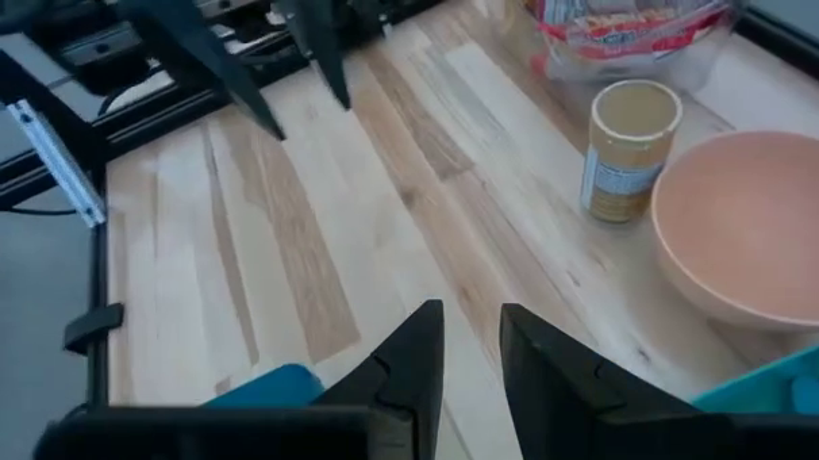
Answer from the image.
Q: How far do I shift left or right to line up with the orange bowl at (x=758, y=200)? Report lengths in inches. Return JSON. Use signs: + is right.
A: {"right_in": 9.5}
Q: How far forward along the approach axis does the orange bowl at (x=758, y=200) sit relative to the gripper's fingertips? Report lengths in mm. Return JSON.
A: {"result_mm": 234}
